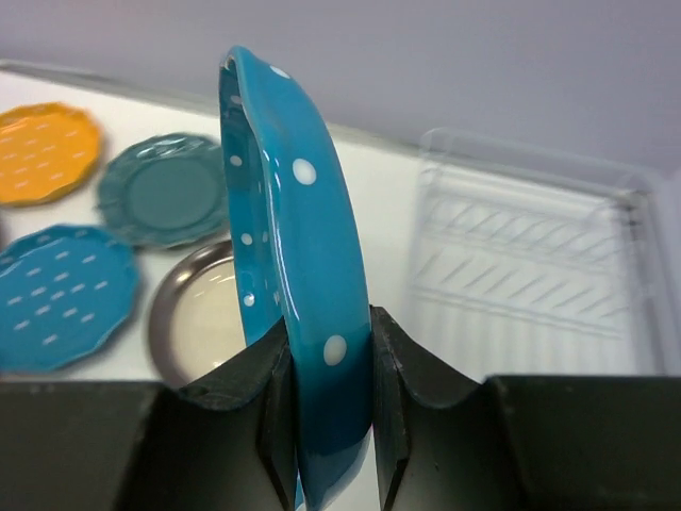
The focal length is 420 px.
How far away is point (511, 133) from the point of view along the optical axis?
63.1 cm

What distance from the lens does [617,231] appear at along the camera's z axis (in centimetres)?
62.1

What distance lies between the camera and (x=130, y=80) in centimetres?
71.4

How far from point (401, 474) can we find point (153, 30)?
72.0 cm

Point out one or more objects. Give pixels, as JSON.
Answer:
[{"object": "white wire dish rack", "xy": [524, 256]}]

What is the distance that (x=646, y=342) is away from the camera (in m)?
0.53

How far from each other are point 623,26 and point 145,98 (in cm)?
69.2

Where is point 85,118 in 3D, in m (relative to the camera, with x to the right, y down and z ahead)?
(-0.393, -0.211, 0.649)

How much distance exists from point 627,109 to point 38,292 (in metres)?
0.80

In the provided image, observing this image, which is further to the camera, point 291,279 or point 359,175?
point 359,175

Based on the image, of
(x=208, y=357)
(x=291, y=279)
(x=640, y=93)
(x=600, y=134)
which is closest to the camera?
(x=291, y=279)

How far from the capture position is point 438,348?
515 millimetres

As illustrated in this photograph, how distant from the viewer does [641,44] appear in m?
0.48

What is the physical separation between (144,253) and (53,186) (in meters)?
0.18

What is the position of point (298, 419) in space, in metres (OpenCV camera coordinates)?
(-0.010, 0.043, 0.109)

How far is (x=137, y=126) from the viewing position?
26.47 inches

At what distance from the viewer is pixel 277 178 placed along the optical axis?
0.370 ft

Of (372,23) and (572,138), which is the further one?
(572,138)
